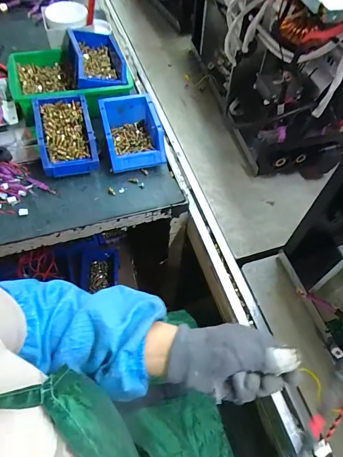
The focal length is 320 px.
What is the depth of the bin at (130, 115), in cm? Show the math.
Edge pixels: (124, 95), (139, 169)
Physical span: about 15.5 cm
Span in the image = sqrt((139 - 124)^2 + (169 - 95)^2) = 76 px
Distance = focal length * physical span / span in the image = 320 * 15.5 / 76 = 65.3 cm
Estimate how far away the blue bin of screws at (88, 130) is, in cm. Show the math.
Edge pixels: (59, 94), (72, 175)
Physical span: about 16.5 cm
Span in the image = sqrt((72 - 59)^2 + (175 - 94)^2) = 82 px
Distance = focal length * physical span / span in the image = 320 * 16.5 / 82 = 64.4 cm
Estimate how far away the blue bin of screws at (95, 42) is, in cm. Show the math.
Edge pixels: (68, 59), (124, 59)
Physical span: about 12.3 cm
Span in the image = 124 - 68 = 56 px
Distance = focal length * physical span / span in the image = 320 * 12.3 / 56 = 70.3 cm
